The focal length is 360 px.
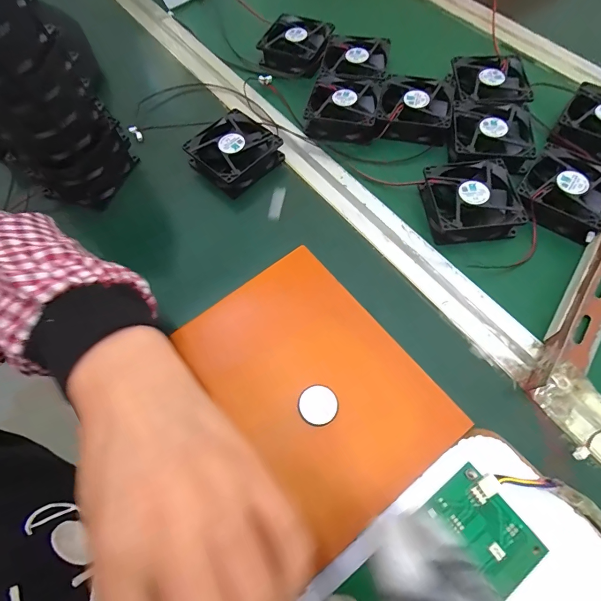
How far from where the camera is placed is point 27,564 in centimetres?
16.7

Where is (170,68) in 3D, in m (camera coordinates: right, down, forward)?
(-0.217, -0.386, 0.599)

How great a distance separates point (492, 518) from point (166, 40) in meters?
0.723

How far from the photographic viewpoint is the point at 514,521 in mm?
236

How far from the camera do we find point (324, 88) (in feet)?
1.357

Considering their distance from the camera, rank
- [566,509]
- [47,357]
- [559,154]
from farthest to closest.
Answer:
1. [559,154]
2. [566,509]
3. [47,357]

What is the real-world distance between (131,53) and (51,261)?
533 millimetres

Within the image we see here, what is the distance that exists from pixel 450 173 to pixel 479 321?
0.156 meters

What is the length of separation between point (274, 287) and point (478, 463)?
0.203m

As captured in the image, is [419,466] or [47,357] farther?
[419,466]

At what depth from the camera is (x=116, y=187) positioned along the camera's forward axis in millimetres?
394

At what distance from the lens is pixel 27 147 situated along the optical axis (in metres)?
0.335

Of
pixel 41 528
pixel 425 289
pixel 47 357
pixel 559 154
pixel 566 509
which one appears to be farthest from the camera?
pixel 559 154

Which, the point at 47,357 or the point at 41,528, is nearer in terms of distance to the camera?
the point at 41,528

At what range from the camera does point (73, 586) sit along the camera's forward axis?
0.568 ft

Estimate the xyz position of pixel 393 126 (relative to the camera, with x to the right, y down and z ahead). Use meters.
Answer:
(0.103, -0.193, 0.400)

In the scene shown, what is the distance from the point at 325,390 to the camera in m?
0.274

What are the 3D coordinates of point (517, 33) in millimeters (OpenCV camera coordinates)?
(280, -344, 464)

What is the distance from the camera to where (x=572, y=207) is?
34.9cm

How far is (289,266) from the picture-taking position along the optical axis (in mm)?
322

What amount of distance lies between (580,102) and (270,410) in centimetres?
45.9

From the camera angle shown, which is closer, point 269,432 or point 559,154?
point 269,432
